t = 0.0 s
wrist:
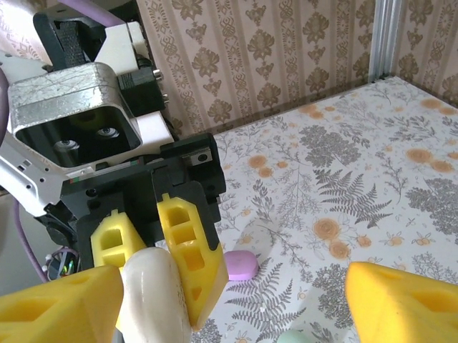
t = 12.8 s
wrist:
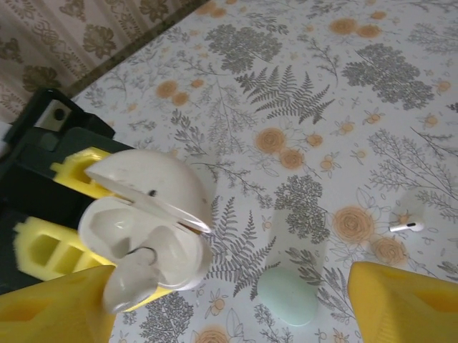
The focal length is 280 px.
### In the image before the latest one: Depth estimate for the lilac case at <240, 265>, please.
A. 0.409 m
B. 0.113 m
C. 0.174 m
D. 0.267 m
A

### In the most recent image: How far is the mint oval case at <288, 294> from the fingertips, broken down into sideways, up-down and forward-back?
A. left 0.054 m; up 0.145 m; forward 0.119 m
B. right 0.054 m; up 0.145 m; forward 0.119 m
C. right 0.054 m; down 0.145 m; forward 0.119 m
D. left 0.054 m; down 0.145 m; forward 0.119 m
C

